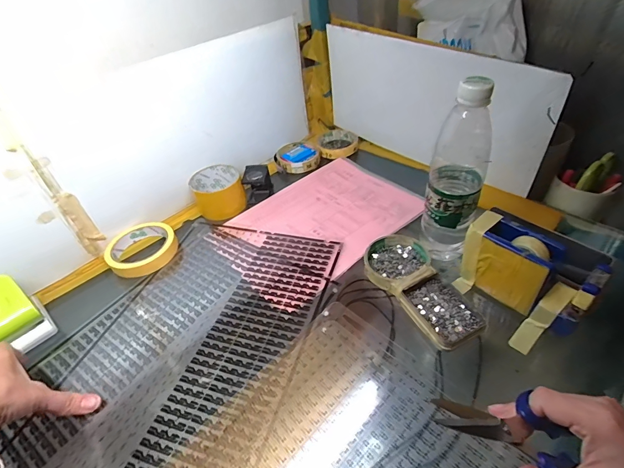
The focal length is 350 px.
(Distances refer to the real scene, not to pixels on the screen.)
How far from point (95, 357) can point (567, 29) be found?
0.70 meters

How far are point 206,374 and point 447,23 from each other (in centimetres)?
57.4

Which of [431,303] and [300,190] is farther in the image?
[300,190]

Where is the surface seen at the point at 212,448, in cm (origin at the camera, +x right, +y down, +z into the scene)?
(-8.9, 19.3, 32.0)

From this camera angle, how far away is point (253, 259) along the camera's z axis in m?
0.49

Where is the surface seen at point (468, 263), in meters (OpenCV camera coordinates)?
(0.185, 0.035, 0.406)

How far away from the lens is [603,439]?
243mm

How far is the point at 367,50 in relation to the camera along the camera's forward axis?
56.2 centimetres

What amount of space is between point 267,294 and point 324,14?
1.582 feet

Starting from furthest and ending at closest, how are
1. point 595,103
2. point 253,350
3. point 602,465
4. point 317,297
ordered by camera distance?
point 595,103 → point 317,297 → point 253,350 → point 602,465

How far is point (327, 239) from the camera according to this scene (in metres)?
0.50

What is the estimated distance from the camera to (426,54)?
47.5 centimetres

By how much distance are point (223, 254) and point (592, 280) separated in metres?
0.43

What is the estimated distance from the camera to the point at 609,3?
392mm

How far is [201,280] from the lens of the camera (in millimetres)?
470

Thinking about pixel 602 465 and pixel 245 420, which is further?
pixel 245 420

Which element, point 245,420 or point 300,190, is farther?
point 300,190

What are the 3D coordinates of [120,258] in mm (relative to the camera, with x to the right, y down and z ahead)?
(-273, 35, 516)

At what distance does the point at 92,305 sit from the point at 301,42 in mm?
544

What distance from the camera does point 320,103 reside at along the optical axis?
701mm

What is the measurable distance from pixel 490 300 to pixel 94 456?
0.43 m

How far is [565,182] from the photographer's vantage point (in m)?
0.48

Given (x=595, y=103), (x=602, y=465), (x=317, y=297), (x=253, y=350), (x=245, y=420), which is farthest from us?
(x=595, y=103)
